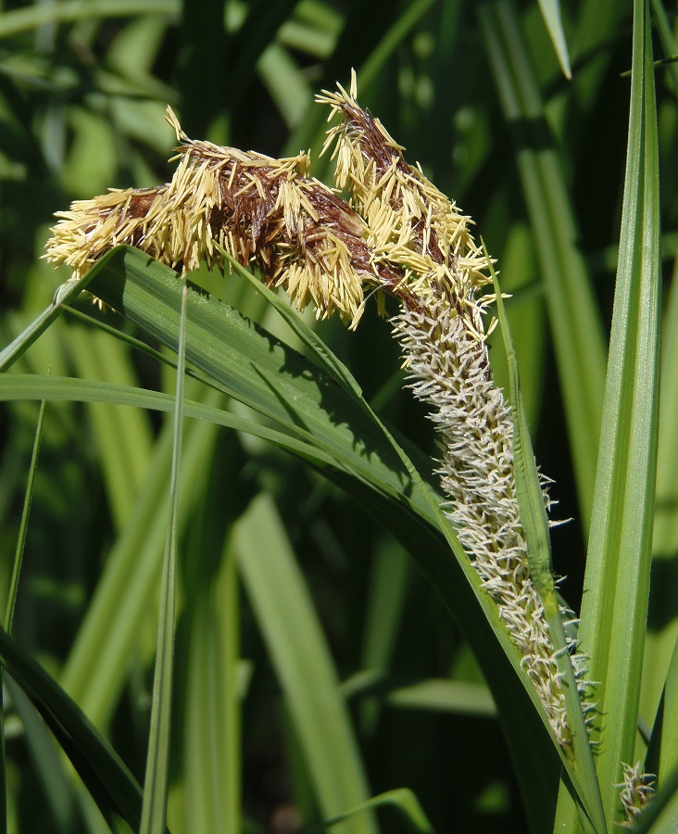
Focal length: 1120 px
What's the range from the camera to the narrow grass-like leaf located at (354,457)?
13.3 cm.
